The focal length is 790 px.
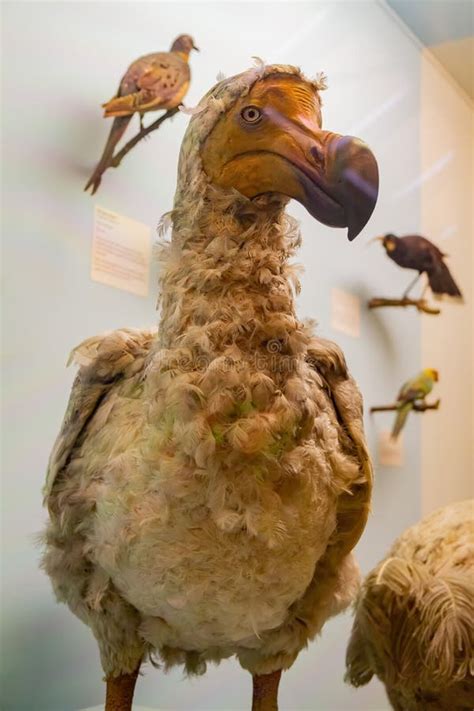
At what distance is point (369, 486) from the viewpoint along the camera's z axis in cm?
106

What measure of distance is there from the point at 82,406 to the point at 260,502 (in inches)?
12.1

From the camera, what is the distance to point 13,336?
1.36 meters

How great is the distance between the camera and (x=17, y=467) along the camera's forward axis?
4.42 ft

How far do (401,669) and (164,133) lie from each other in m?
1.06

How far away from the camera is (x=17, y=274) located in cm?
137

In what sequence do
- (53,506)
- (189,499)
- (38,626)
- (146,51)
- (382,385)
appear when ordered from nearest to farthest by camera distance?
(189,499) < (53,506) < (38,626) < (146,51) < (382,385)

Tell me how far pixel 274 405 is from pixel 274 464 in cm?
7

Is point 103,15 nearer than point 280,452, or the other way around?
point 280,452

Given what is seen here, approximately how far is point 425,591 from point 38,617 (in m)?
0.64

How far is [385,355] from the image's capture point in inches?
77.2

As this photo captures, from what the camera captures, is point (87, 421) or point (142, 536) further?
point (87, 421)

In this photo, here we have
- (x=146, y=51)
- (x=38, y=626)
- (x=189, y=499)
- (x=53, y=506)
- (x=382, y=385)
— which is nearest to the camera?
(x=189, y=499)

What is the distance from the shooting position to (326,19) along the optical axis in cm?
171

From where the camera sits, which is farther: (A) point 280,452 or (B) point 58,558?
(B) point 58,558

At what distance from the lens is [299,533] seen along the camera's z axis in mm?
932

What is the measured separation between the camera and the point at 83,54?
1.51m

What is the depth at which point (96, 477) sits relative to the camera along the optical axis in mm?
1003

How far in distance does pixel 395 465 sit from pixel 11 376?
3.32ft

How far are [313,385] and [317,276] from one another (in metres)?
0.77

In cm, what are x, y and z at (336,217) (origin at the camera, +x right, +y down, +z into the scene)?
(11, -15, 86)

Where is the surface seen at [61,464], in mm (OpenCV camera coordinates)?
(-233, 144, 1052)

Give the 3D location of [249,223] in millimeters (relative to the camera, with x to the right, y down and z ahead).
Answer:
(15, -154, 924)
